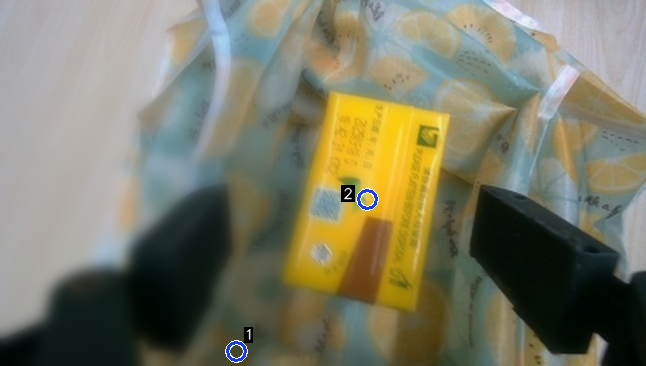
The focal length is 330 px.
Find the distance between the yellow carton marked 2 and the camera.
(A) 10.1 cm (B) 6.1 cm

(A) 10.1 cm

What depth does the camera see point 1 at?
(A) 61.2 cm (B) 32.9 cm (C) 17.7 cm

(C) 17.7 cm

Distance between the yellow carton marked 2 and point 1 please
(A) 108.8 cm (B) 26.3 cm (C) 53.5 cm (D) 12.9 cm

(D) 12.9 cm

